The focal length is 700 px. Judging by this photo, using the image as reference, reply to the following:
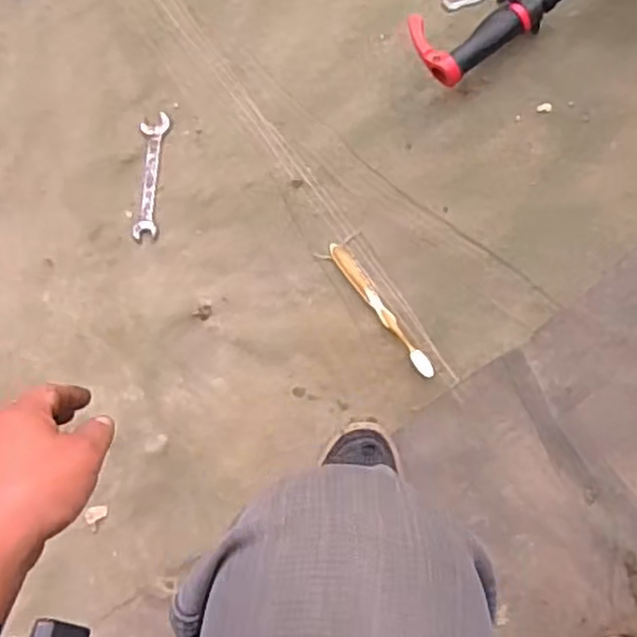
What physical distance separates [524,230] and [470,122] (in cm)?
13.9

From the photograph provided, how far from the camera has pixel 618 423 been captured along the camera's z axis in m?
0.698

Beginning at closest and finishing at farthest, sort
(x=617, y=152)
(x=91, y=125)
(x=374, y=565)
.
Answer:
(x=374, y=565) → (x=617, y=152) → (x=91, y=125)

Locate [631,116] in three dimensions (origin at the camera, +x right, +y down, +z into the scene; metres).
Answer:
(0.350, -0.226, 0.751)

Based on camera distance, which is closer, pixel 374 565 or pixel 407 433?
pixel 374 565

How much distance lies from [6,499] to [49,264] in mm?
470

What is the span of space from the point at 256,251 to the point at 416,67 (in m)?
0.278

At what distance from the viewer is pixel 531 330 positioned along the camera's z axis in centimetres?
72.7

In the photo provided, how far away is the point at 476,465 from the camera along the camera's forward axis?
0.709m

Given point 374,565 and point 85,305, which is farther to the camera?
point 85,305

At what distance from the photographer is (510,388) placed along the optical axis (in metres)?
0.717

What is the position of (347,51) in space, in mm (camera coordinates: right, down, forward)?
(34, -306, 803)

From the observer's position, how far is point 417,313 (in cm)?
74.6

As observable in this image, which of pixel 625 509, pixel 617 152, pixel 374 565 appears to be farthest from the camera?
pixel 617 152

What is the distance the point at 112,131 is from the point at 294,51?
0.228 m

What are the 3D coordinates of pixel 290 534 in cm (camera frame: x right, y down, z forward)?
(-1.0, 8.3, 27.2)

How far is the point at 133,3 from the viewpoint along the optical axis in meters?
0.840

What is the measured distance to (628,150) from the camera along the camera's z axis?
74.7cm

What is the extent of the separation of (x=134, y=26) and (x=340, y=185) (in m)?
0.311

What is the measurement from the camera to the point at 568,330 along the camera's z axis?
2.371 feet

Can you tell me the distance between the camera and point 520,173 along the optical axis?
0.761 metres

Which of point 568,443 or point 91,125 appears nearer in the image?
point 568,443

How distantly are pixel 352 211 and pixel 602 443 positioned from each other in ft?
1.194
